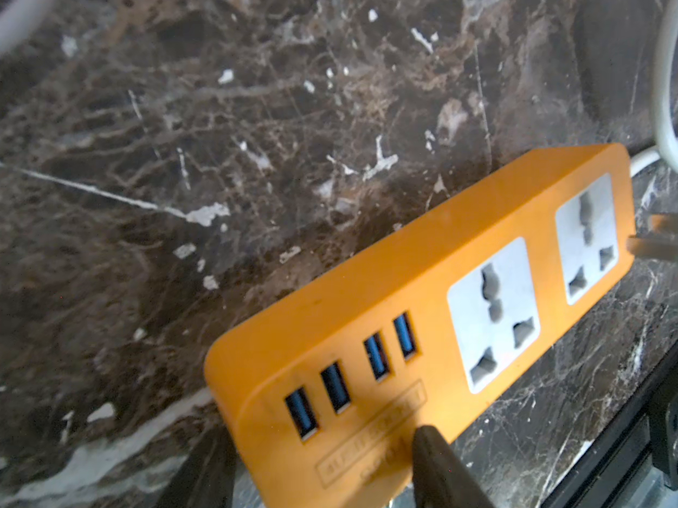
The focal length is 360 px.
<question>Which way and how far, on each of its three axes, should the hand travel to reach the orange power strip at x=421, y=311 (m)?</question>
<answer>To get to the orange power strip: 0.027 m to the right, 0.031 m up and 0.014 m forward.</answer>
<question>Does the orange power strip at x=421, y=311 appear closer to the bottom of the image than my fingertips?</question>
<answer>No.</answer>
